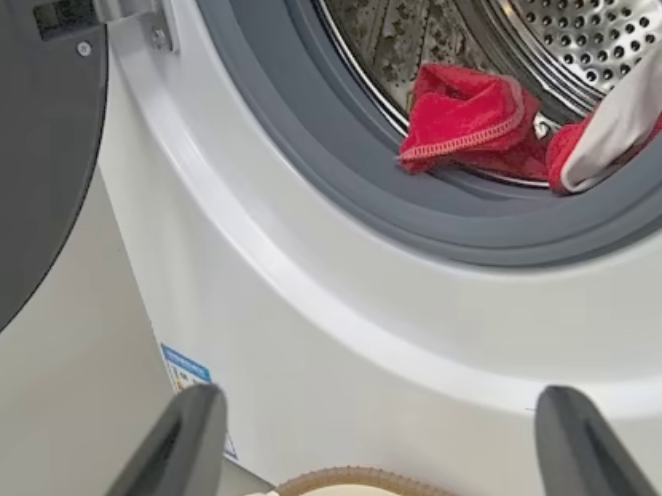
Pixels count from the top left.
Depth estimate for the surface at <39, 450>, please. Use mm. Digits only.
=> 777
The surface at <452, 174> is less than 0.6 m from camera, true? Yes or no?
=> Yes
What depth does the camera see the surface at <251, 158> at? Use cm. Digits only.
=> 52.0
